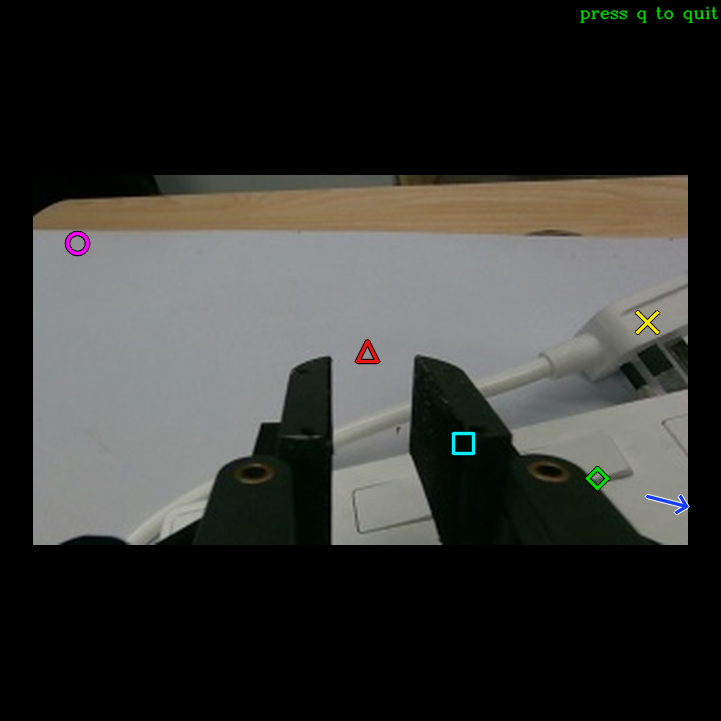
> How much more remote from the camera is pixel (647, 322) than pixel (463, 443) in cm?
7.6
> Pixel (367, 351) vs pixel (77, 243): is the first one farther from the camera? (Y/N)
N
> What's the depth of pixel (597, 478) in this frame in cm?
12.6
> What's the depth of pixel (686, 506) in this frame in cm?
11.8
